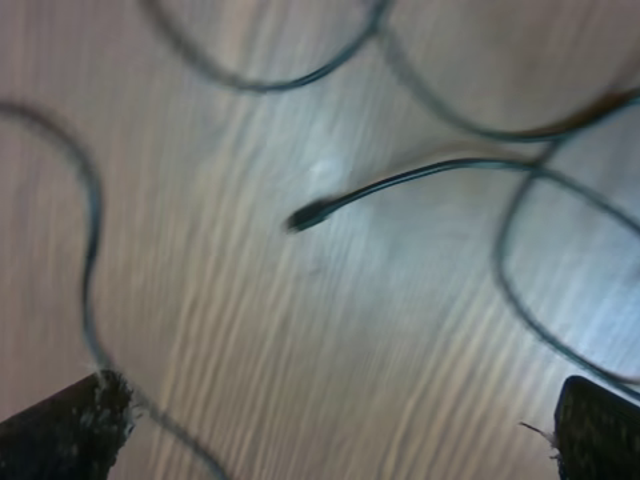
### What's the distance from my viewpoint to the point at (156, 199)? [cm]
27.1 centimeters or so.

### Between the point at (434, 51) and the point at (454, 315), what's closest to the camera?
The point at (434, 51) is closer.

### How do the point at (294, 426) and the point at (180, 116) compare, which is closer to the camera?
The point at (180, 116) is closest.

### i need the depth for the point at (178, 63)
[cm]
It's 24.2 centimeters away.

### So how far away from us is the point at (398, 123) in this picture? [cm]
Depth: 22.7 centimeters.

